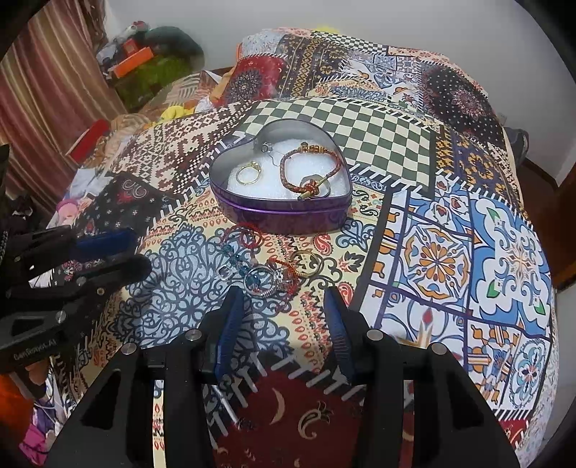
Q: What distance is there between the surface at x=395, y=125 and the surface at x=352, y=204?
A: 12.2 cm
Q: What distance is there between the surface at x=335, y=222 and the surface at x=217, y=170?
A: 9.1 cm
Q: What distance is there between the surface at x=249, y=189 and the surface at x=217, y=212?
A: 3.7 cm
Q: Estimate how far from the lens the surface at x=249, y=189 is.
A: 14.9 cm
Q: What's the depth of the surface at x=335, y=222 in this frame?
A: 14.8 cm
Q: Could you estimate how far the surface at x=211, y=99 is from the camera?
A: 52.8 cm
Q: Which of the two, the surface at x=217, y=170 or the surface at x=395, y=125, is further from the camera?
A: the surface at x=395, y=125
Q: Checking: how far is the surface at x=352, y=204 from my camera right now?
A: 16.4 cm
